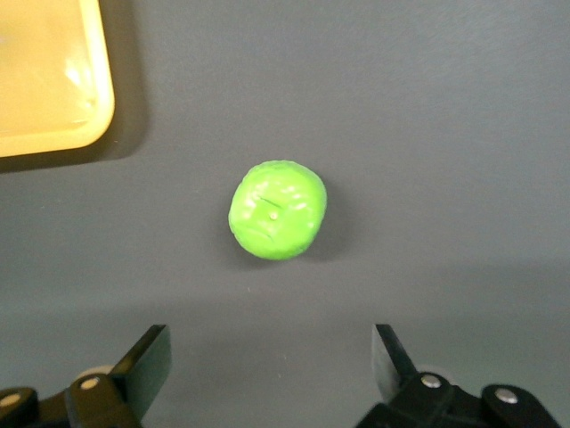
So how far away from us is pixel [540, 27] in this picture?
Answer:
268 millimetres.
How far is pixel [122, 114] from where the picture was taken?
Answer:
290 millimetres.
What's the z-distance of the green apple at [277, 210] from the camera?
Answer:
230 millimetres.
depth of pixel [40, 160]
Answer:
299 millimetres.
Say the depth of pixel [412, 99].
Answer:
279 millimetres.
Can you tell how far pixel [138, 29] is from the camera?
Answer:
281 millimetres.
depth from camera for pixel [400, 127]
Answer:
283 millimetres.
